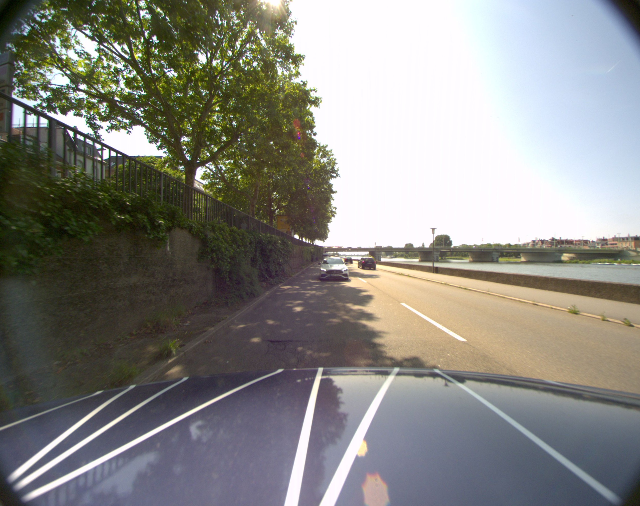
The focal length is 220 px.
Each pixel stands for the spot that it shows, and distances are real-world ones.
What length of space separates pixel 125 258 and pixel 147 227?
25.8 inches

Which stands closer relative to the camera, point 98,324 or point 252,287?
point 98,324

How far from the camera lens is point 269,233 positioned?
1526 centimetres

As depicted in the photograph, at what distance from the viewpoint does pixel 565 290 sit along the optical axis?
354 inches

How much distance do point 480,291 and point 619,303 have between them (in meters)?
4.11

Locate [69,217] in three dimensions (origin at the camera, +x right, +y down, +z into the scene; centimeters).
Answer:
(-307, -47, 274)

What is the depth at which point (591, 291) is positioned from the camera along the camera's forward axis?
8110 millimetres

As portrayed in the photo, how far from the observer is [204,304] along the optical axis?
6504 mm

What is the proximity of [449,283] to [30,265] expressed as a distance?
55.0ft

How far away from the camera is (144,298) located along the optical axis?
4.37 m

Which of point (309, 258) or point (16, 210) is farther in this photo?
point (309, 258)

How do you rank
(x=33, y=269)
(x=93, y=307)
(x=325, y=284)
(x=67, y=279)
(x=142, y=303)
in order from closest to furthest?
1. (x=33, y=269)
2. (x=67, y=279)
3. (x=93, y=307)
4. (x=142, y=303)
5. (x=325, y=284)

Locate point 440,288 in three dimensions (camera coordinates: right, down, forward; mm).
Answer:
(6594, 1833, 12481)

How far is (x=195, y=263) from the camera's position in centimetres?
613

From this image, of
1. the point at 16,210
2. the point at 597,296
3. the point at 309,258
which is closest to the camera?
the point at 16,210

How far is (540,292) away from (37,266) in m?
15.1

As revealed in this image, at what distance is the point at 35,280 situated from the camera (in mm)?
2668

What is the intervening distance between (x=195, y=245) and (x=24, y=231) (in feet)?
12.5

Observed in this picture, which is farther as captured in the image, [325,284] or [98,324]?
[325,284]

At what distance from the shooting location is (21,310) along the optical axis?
2.60 meters

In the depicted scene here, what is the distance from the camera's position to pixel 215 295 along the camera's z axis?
7.13 meters

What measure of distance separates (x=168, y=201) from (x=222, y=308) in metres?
3.13

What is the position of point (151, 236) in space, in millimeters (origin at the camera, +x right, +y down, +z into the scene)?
(-3049, -339, 4039)
